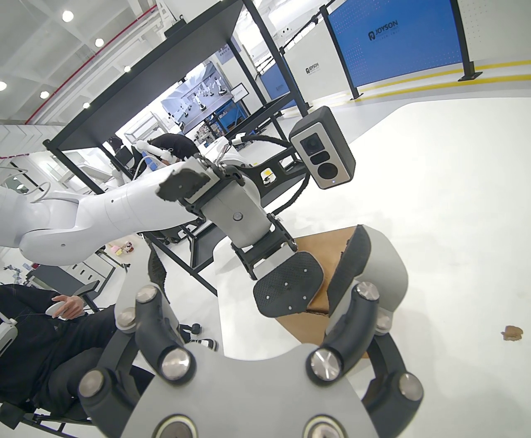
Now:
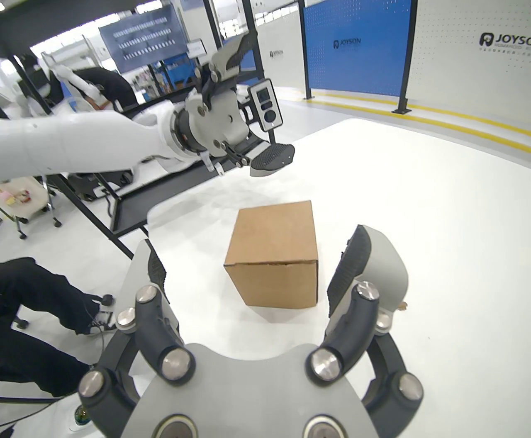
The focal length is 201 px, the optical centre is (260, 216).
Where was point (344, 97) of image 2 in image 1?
[396, 84]
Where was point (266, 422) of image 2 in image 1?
on the gripper
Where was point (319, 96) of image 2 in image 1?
[367, 91]
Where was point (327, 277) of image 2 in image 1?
[403, 308]
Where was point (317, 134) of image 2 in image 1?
[366, 134]
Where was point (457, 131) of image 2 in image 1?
out of view
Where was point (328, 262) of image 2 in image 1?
hidden
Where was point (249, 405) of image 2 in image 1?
on the gripper
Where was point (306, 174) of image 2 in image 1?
[360, 182]
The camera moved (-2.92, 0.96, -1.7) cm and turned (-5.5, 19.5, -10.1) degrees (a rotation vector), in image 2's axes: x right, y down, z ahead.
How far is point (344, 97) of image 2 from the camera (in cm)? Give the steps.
Match in image 1: (396, 84)
Lens distortion: too large to triangulate
Depth ≈ 243.0 cm
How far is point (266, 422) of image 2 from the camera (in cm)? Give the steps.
Match in image 1: it moves with the camera, so can't triangulate
Depth ≈ 4.8 cm
